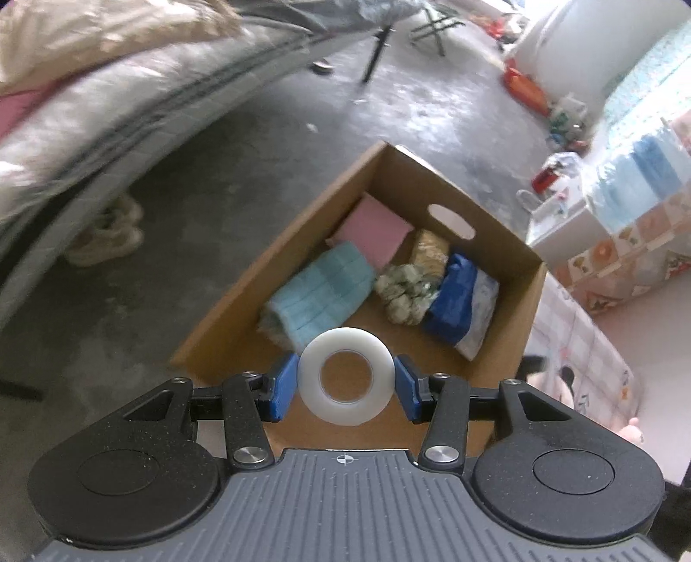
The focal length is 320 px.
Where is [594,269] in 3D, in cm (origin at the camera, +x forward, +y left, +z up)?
(70.0, -68.2, 4.3)

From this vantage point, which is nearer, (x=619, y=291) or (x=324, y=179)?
(x=619, y=291)

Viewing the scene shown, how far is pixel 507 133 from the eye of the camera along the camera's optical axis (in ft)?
4.57

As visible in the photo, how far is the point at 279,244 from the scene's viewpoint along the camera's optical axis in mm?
297

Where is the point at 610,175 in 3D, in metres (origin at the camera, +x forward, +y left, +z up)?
(0.706, -0.811, 0.338)

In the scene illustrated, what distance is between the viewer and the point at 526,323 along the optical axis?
0.33 meters

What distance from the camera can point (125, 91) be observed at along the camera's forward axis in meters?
0.32

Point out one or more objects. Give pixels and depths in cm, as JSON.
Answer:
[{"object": "cardboard box", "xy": [510, 242], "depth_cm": 39.3}, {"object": "floor", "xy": [268, 143], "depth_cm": 97.1}]

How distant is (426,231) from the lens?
1.471 feet

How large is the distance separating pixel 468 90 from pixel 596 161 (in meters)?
0.81

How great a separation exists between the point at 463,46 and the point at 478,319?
2333mm

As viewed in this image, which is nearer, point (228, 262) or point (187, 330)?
point (187, 330)

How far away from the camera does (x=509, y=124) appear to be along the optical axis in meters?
1.44

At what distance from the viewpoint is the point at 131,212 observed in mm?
717

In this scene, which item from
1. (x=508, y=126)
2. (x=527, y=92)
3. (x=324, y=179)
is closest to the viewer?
(x=324, y=179)

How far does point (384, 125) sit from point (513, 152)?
0.69 m

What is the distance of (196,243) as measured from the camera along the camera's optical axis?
794mm

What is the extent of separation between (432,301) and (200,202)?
28.71 inches
